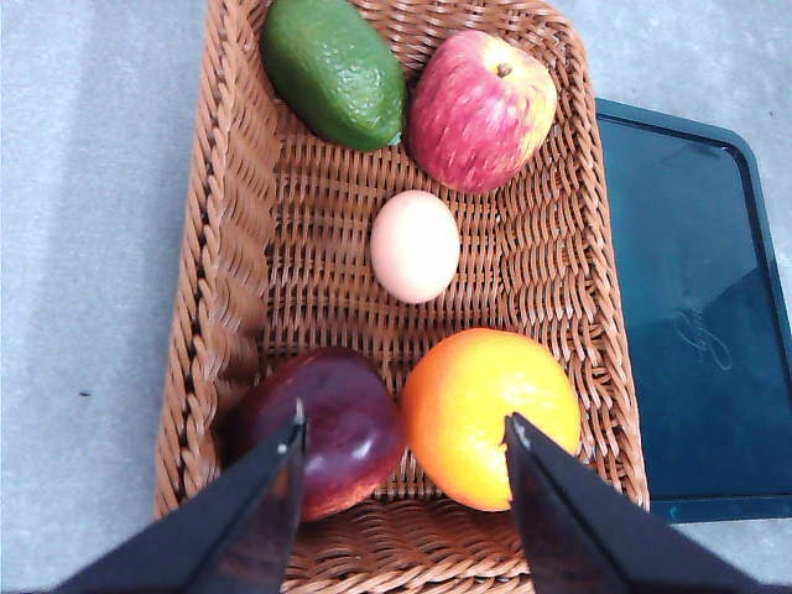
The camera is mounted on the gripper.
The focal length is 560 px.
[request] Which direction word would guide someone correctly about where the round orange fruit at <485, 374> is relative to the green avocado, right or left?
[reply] right
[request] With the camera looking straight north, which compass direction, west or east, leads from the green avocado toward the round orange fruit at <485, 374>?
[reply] east
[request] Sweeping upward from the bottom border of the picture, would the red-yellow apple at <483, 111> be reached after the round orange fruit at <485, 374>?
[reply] yes
